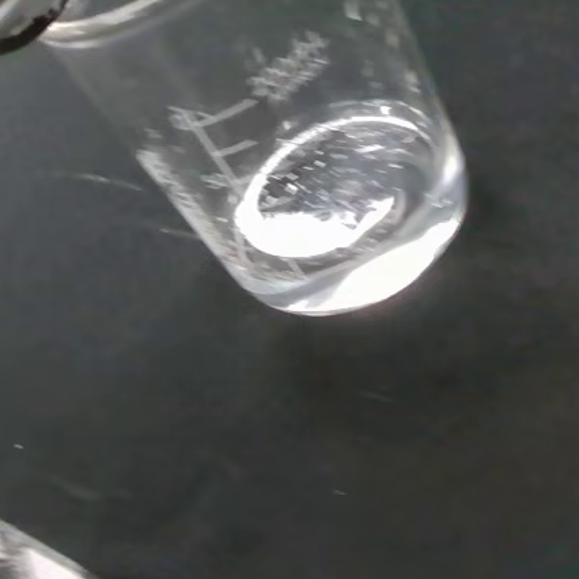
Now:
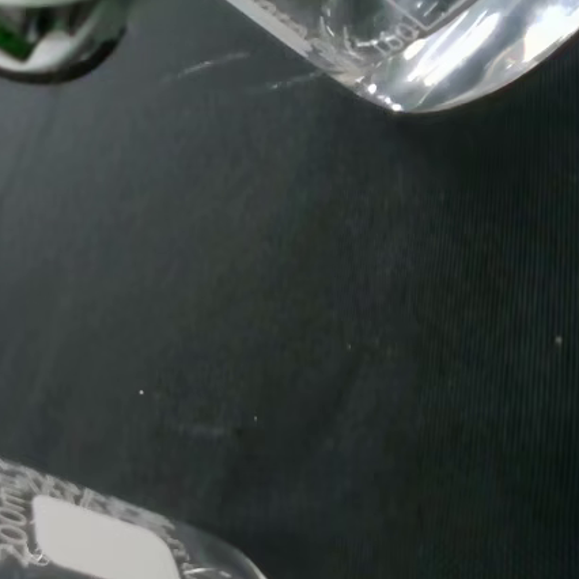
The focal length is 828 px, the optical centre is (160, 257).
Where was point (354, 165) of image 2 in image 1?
[224, 324]
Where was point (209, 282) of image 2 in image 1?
[92, 373]
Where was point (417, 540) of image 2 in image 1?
out of view
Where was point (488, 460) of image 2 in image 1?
[292, 558]
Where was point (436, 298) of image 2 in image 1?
[272, 443]
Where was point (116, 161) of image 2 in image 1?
out of view
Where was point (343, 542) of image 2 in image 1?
out of view
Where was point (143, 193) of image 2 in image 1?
[29, 270]
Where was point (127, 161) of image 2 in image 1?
[12, 232]
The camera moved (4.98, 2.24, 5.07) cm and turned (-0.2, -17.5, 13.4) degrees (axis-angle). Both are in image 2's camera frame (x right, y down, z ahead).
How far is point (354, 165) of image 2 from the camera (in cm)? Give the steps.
In image 1: (224, 324)
Lens distortion: small
With the camera's turn undone = (224, 324) rotated by (0.2, 17.5, -13.4) degrees = (506, 277)
Parallax in x = 506 - 354 = 152 px
Pixels from centre = 506 - 160 = 346 px
Depth = (focal length × move right - pixels from centre × move ahead) / parallax = (828 × 4.98 - 346 × 5.07) / 152 = (4123.44 - 1754.22) / 152 = 2369.22 / 152 = 15.6 cm
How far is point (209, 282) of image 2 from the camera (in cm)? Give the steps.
In image 1: (92, 373)
Lens distortion: small
With the camera's turn undone = (92, 373) rotated by (0.2, 17.5, -13.4) degrees = (375, 356)
Parallax in x = 375 - 209 = 166 px
Pixels from centre = 375 - 160 = 215 px
Depth = (focal length × move right - pixels from centre × move ahead) / parallax = (828 × 4.98 - 215 × 5.07) / 166 = (4123.44 - 1090.05) / 166 = 3033.39 / 166 = 18.3 cm
